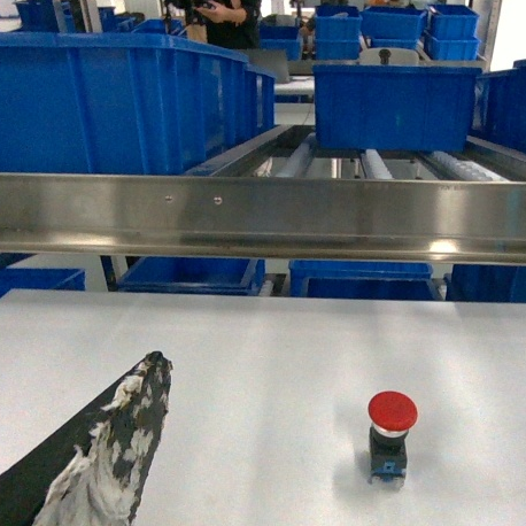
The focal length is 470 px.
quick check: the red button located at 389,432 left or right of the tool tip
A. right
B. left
A.
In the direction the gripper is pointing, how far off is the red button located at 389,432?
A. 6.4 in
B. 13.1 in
A.
